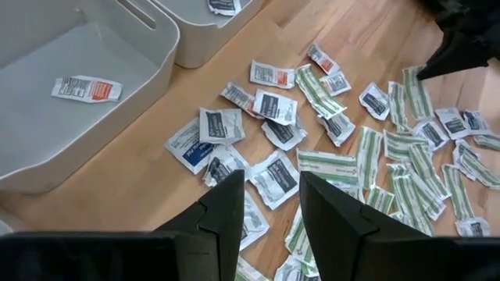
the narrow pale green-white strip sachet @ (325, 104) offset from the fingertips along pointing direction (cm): 24.6
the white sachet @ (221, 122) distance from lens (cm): 29.5
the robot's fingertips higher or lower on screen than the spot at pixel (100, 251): higher
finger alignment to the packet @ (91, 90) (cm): left: 18.0 and up: 1.7
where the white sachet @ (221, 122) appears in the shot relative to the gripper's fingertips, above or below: above
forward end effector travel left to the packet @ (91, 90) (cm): 16.9
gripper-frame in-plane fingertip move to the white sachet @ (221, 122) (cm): left: 4.6 and down: 2.3
